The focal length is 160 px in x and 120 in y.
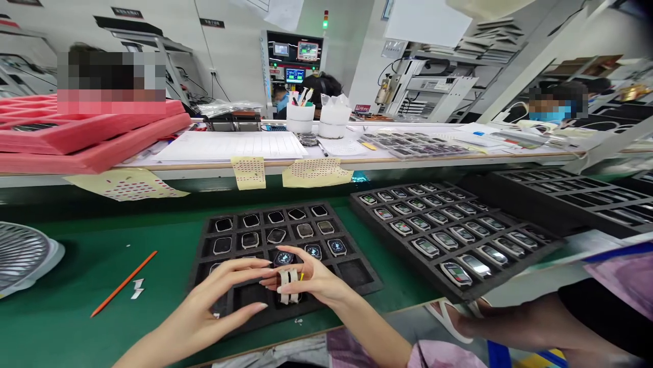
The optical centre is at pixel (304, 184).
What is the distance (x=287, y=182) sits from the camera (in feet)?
1.382

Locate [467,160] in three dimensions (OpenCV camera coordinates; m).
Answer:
(0.501, -0.100, 0.501)

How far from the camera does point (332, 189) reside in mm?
1384

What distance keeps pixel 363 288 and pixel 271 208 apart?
0.331 m

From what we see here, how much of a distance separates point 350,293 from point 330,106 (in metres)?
0.557

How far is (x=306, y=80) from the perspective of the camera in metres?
0.846

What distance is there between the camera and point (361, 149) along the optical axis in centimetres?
44.1

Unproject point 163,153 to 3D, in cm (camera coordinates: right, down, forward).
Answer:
(-29.6, -8.6, 33.7)

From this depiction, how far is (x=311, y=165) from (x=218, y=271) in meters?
0.302

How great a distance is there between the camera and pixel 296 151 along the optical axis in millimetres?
396

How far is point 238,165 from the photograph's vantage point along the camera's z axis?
34.4 cm

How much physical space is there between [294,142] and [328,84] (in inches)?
26.37

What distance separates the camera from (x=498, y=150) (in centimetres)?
54.7

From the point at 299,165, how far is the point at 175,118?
0.389 metres

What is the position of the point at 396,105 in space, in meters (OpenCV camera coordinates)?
(0.715, -0.831, 1.279)

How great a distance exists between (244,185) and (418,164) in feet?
1.561

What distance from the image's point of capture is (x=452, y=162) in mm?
490

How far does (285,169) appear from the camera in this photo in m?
0.383
